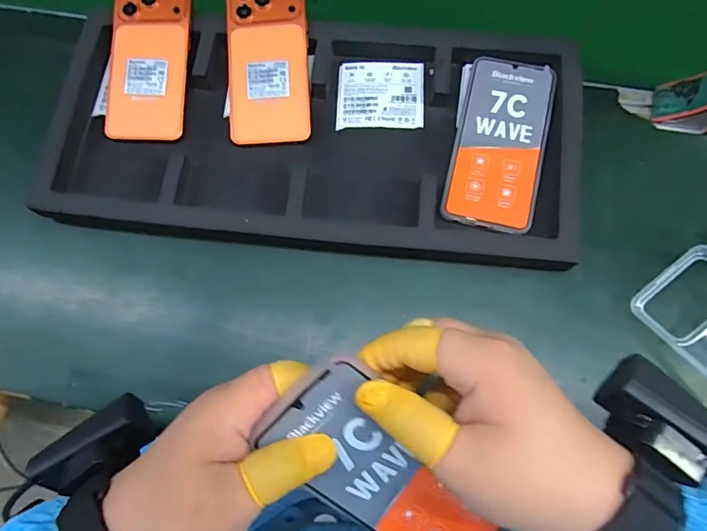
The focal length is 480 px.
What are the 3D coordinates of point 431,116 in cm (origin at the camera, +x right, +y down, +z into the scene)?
(7.4, -14.2, 45.8)

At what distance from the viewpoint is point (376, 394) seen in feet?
0.800

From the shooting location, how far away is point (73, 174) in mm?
442

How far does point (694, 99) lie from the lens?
44.6cm

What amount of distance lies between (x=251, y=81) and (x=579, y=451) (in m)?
0.401

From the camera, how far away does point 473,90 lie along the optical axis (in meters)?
0.453

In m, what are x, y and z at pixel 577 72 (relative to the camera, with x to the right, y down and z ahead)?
(0.204, -0.176, 0.443)

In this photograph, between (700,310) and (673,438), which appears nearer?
(673,438)

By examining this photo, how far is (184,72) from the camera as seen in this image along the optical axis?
459mm

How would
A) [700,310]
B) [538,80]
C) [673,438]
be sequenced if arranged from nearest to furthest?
[673,438], [700,310], [538,80]

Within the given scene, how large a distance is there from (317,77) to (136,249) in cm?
23.7

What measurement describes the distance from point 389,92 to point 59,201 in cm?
32.3

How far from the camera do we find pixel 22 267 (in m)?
0.428

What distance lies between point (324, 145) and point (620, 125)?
287 mm

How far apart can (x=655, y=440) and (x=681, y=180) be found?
0.313 metres

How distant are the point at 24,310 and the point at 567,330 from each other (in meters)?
0.486

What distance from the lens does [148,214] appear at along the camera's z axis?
16.25 inches

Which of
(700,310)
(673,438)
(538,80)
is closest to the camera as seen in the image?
(673,438)

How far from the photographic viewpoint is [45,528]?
250 millimetres

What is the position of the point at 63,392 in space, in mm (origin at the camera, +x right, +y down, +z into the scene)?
(-252, 110, 406)

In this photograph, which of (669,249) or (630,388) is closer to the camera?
(630,388)

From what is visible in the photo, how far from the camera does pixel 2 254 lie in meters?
0.433
